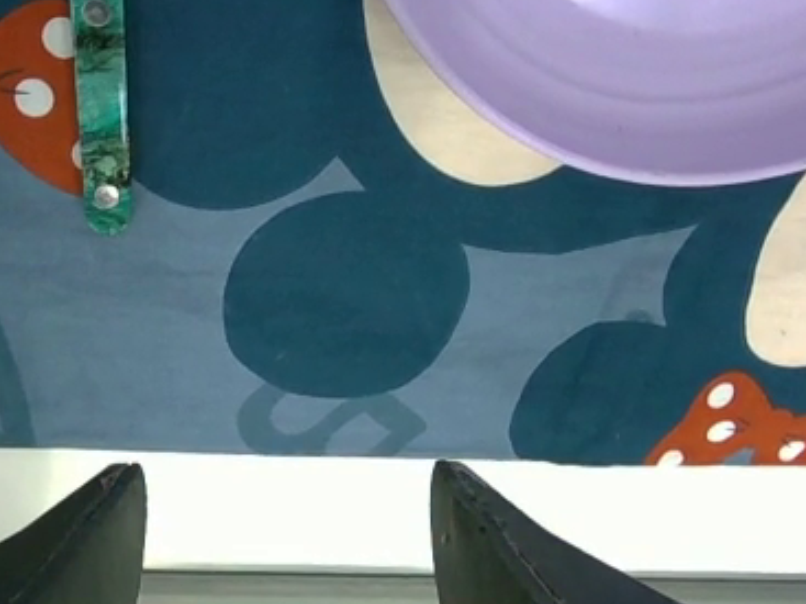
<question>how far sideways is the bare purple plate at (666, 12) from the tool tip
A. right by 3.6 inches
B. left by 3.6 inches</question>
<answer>A</answer>
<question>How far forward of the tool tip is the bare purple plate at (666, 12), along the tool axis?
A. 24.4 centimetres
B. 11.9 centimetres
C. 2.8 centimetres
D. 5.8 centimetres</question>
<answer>B</answer>
